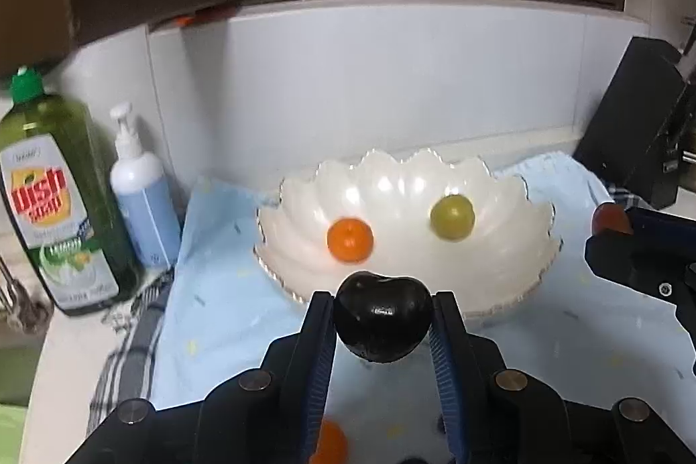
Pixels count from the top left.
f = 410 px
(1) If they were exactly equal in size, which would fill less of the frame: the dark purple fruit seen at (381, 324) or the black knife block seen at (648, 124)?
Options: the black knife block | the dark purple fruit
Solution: the black knife block
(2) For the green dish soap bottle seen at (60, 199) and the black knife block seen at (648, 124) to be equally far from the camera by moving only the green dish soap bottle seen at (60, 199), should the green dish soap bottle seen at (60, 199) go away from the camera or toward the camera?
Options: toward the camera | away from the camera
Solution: away from the camera
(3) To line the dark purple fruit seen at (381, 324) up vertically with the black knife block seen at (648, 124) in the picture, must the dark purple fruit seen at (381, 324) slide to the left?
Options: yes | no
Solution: no
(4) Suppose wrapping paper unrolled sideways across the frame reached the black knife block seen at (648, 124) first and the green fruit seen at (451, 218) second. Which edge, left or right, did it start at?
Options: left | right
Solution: right
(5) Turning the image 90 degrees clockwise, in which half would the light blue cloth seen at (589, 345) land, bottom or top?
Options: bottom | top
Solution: bottom
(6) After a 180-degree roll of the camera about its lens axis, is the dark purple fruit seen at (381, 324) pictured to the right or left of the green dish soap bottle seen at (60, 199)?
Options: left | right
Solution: left
